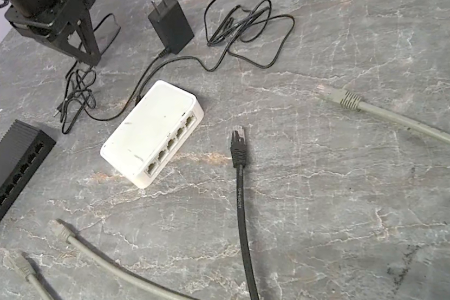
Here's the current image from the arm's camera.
Query: Scrolling through this picture from its upper end, which of the plug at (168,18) or the boxy white plastic switch do you come across first?
Result: the plug
Query: Ranking the objects by how close they appear to the image's bottom edge, closest first, does the plug rank above the boxy white plastic switch?
Result: no
